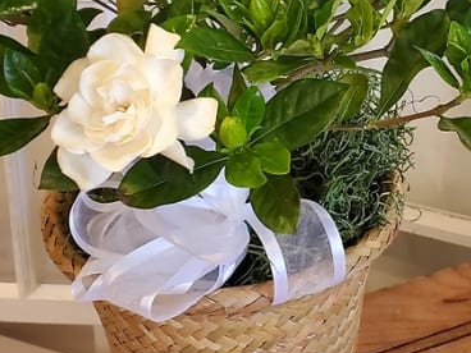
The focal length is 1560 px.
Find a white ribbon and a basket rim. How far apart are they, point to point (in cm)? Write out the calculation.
White ribbon: at (195, 251), depth ≈ 86.1 cm
Basket rim: at (223, 294), depth ≈ 85.9 cm
Offset across the image ≈ 2.8 cm
Depth offset = 86.1 - 85.9 = 0.2 cm
Total distance = sqrt(offset across the image^2 + depth offset^2) = sqrt(2.8^2 + 0.2^2) = 2.8 cm
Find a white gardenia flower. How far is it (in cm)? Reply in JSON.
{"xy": [126, 108], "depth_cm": 74.0}
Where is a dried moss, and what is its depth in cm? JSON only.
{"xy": [346, 182], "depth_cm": 92.8}
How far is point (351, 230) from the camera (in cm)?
91.5
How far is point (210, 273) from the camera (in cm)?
88.1
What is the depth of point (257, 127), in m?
0.807
